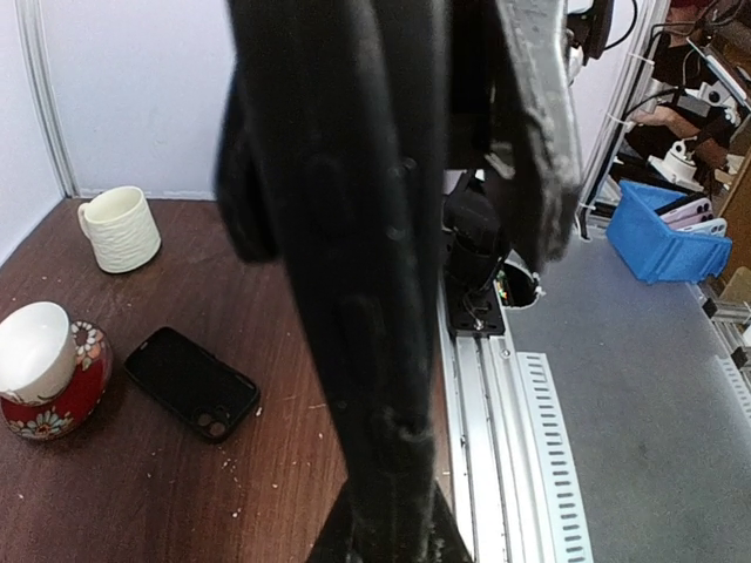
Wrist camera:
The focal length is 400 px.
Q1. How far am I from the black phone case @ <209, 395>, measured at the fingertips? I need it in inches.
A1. Approx. 12.5 in.

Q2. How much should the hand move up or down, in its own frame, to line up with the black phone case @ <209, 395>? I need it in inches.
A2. Down by 5.9 in.

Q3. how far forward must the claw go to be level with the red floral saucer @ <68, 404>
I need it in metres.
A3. Approx. 0.167 m.

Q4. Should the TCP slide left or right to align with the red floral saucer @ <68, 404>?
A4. Left.

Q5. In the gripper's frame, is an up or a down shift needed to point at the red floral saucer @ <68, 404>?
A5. Down.

